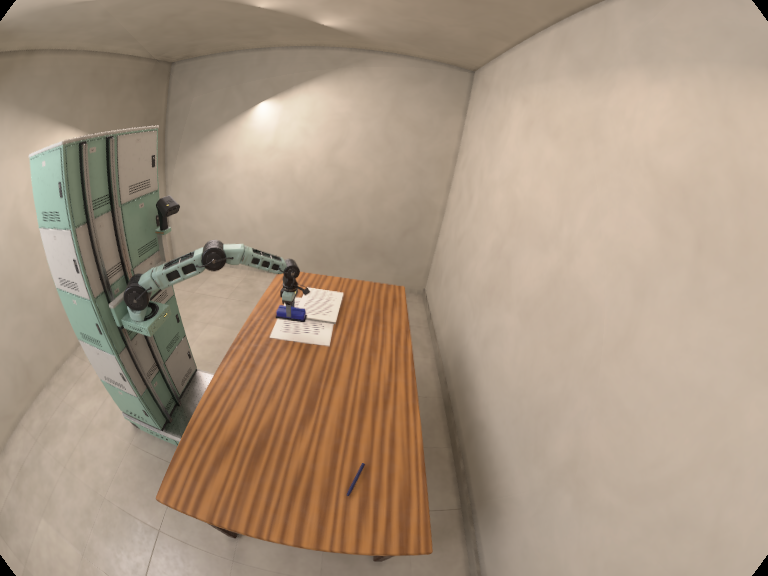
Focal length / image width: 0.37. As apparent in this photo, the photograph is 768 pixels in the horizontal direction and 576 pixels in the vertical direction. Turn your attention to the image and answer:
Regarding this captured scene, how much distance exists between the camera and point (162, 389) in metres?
1.185

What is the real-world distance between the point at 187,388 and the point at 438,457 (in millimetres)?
1717

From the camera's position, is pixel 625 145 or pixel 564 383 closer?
pixel 625 145

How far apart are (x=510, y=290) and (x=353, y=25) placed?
7.162 ft

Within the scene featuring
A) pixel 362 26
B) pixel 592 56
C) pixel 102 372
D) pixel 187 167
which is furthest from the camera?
pixel 187 167

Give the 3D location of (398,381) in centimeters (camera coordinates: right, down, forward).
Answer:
(6.3, 40.9, 118.6)

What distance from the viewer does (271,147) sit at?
250.2cm

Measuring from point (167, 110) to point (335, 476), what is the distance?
3848 millimetres

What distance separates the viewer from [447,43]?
157.5 centimetres

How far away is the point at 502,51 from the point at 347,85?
1.469 m

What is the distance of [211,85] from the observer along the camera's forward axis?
6.819 ft

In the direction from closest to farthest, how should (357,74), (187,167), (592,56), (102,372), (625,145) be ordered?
(625,145) < (592,56) < (102,372) < (357,74) < (187,167)

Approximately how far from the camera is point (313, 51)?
6.590 feet

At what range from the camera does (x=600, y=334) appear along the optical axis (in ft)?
2.316

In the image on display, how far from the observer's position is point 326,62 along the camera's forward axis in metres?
2.080

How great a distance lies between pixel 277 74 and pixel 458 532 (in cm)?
393.7

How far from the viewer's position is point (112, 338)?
80.5cm

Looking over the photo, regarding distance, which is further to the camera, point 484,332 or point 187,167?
point 187,167

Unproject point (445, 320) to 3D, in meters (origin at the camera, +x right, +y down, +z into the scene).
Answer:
(0.533, 0.282, 2.392)

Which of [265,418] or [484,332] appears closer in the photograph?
[265,418]

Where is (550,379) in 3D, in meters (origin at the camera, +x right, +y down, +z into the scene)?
(0.644, 0.354, 0.920)

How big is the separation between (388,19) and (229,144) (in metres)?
2.063

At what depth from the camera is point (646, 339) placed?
517 mm
